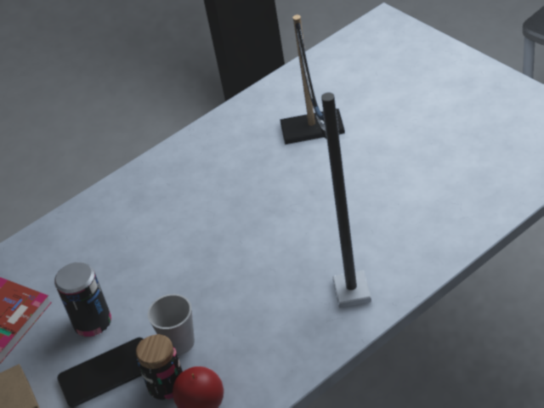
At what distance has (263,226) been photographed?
6.051 ft

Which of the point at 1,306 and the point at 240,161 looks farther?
the point at 240,161

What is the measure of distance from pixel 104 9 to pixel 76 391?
242.2cm

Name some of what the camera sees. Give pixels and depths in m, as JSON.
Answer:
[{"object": "cup", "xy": [172, 315], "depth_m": 1.675}, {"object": "phone", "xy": [100, 374], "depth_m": 1.648}]

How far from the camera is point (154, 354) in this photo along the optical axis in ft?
5.077

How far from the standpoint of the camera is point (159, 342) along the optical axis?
156.2cm

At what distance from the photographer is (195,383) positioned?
153.3 centimetres

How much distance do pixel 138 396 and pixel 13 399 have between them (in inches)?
7.56

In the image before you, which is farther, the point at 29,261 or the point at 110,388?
the point at 29,261

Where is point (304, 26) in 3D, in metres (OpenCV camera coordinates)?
(0.113, -0.613, 3.561)

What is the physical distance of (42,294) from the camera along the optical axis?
5.816 ft

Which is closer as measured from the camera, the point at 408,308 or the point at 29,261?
the point at 408,308

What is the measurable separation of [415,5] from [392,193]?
1849mm

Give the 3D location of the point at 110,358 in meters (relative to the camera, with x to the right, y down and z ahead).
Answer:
(-0.261, 0.250, 1.668)

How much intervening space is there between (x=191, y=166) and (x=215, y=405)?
585 millimetres

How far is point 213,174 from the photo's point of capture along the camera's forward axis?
6.430 feet

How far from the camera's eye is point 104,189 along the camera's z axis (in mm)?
1973

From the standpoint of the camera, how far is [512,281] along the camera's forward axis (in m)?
2.644
